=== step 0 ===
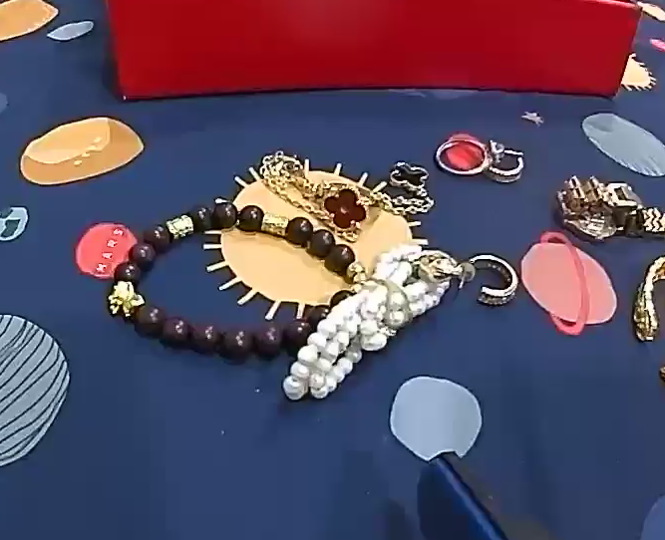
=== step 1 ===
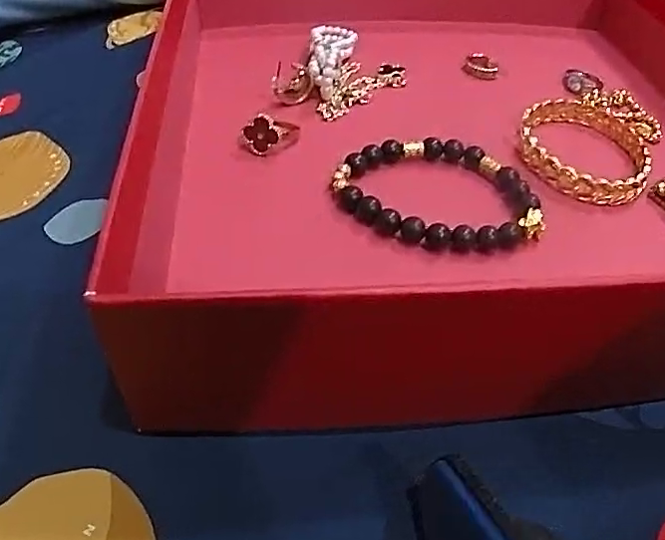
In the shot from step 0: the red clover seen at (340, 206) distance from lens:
19.1 centimetres
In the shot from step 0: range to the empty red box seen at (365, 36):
23.4 centimetres
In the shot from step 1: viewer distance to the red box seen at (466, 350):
12.3 centimetres
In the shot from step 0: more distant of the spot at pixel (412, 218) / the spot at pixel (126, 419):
the spot at pixel (412, 218)
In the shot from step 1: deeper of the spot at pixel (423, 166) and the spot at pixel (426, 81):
the spot at pixel (426, 81)
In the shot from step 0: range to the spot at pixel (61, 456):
12.7 centimetres
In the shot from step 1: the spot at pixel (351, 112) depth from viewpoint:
24.3 centimetres
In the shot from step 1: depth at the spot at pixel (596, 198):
20.6 centimetres
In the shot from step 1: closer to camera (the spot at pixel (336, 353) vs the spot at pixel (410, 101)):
the spot at pixel (336, 353)
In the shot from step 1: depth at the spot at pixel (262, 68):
26.8 centimetres
